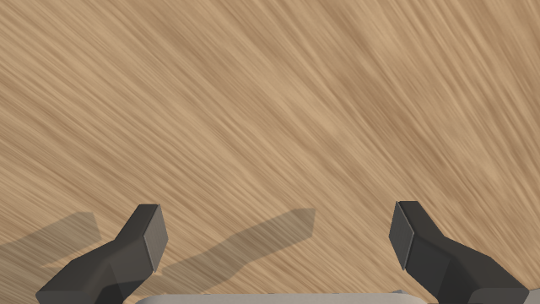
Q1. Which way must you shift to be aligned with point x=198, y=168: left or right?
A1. left

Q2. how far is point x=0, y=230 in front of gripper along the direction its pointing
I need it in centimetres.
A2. 3.2 cm

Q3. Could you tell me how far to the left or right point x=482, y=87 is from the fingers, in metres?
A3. 0.085 m to the right

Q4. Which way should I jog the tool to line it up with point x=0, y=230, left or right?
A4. left

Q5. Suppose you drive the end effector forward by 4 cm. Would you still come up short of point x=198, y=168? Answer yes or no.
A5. no

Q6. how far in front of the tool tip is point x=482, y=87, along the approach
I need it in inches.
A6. 0.8 in

